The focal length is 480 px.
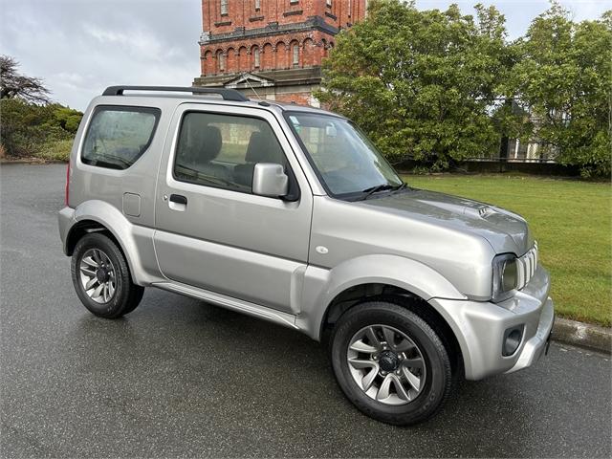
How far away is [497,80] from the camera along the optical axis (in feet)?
76.7

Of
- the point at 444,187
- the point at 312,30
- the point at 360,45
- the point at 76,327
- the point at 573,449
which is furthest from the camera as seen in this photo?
the point at 312,30

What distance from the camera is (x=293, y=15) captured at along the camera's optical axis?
47.3m

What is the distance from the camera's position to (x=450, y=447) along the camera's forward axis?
2770 millimetres

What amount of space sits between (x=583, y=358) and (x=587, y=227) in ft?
19.3

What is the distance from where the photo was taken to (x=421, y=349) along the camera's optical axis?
111 inches

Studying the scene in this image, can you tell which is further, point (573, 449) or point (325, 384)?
point (325, 384)

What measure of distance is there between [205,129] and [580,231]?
24.2ft

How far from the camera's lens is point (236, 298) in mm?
3588

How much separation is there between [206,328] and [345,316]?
177cm

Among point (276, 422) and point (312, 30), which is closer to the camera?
point (276, 422)

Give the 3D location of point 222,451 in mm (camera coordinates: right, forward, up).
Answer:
(-464, 2645, -1234)

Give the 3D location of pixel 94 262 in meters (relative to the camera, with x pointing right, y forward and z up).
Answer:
(-1.97, 4.44, -0.31)

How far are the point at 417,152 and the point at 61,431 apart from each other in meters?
22.3

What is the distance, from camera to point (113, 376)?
11.3 feet

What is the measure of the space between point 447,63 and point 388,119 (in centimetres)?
366

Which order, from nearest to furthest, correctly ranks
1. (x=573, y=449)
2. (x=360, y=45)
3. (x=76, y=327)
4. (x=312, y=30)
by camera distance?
(x=573, y=449) → (x=76, y=327) → (x=360, y=45) → (x=312, y=30)

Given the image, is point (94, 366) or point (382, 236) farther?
point (94, 366)

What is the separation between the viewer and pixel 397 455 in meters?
2.68

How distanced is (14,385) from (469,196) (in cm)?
1222

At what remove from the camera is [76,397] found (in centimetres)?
315

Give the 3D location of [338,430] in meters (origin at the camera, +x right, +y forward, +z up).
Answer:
(0.19, 2.88, -1.22)

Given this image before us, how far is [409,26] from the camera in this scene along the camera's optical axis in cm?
2441
